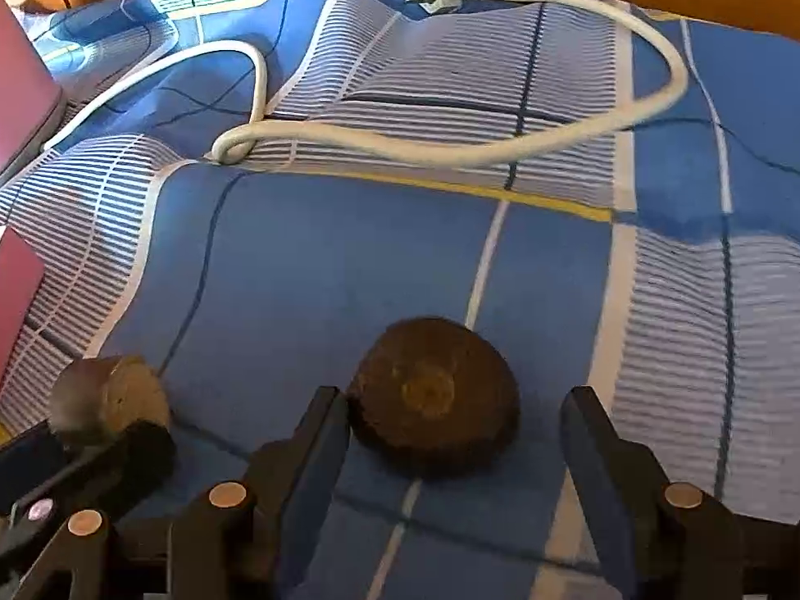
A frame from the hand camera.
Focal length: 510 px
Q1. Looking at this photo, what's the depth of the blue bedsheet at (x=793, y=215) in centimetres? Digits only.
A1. 14.6

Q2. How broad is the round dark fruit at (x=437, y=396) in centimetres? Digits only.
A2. 3.9

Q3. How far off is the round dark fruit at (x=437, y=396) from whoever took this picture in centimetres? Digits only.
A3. 11.2

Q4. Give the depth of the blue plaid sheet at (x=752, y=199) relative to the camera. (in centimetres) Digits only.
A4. 14.7

